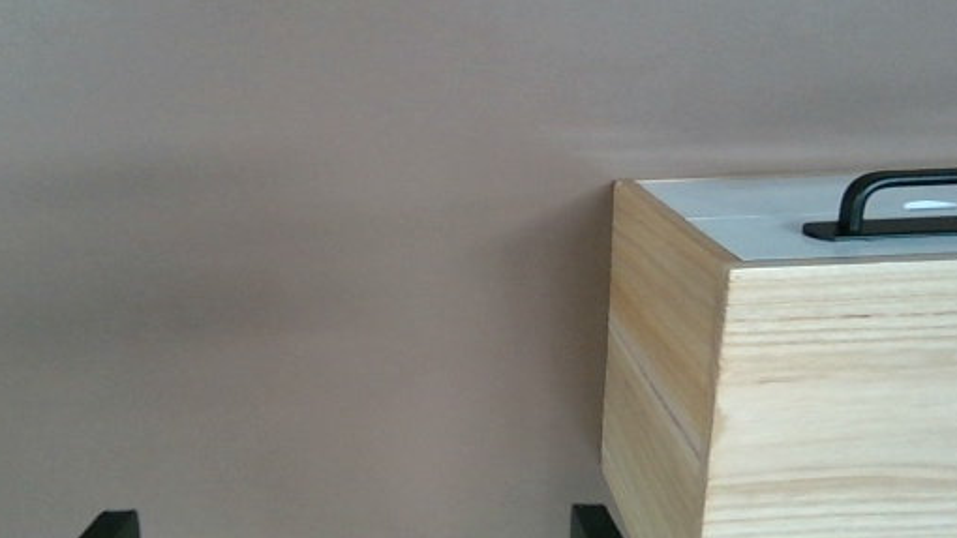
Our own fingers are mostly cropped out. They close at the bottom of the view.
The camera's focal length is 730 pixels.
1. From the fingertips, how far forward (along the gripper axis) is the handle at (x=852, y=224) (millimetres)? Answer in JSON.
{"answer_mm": 250}
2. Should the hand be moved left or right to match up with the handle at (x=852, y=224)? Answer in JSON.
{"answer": "right"}
